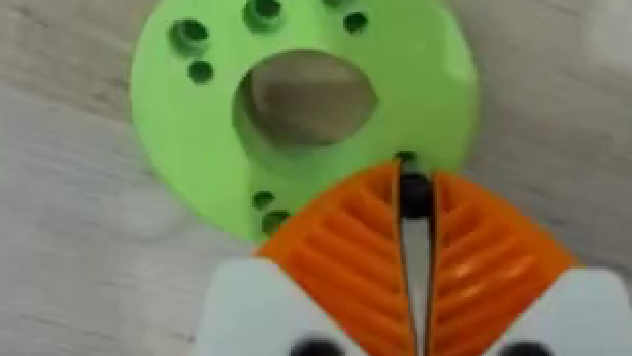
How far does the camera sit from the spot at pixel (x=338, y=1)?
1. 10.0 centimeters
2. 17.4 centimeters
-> 2.
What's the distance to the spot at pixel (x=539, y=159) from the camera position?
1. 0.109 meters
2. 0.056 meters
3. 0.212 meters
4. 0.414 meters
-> 3.
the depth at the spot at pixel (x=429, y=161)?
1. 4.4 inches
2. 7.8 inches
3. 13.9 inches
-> 2.
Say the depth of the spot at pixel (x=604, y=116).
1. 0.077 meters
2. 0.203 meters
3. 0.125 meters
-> 2.
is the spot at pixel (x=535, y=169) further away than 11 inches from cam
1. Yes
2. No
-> 2.
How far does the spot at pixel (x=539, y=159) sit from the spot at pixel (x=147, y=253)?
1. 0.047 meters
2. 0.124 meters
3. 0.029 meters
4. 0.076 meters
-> 2.
